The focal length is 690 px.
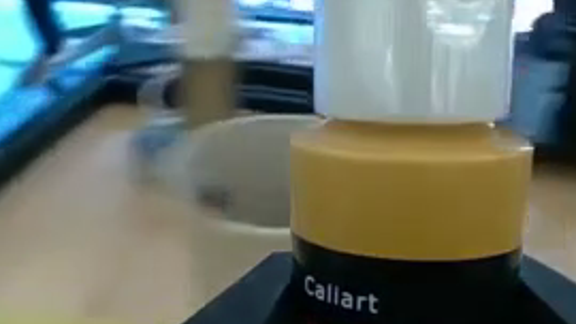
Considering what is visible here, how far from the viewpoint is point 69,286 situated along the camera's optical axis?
13.90 inches

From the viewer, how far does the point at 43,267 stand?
1.203 ft

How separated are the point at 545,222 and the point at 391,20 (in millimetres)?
360

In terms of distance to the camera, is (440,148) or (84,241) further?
(84,241)

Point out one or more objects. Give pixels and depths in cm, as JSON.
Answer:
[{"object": "ochre paint bottle", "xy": [404, 252], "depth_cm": 8.2}]

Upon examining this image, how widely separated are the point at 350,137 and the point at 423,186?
1.2 cm

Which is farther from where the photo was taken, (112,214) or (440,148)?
(112,214)

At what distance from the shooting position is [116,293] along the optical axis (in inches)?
13.77

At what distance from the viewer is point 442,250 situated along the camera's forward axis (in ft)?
0.269

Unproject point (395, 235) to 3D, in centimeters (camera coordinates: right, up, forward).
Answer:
(1.3, -0.9, 8.2)

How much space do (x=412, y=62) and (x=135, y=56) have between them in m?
0.517

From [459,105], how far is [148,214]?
0.348 m

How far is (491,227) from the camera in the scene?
84mm

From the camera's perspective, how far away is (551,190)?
44.0 centimetres

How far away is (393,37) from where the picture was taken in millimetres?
82

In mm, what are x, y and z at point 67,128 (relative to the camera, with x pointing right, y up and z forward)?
(-155, 23, 500)

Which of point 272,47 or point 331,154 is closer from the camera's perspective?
point 331,154

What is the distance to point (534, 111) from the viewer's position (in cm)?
48.7
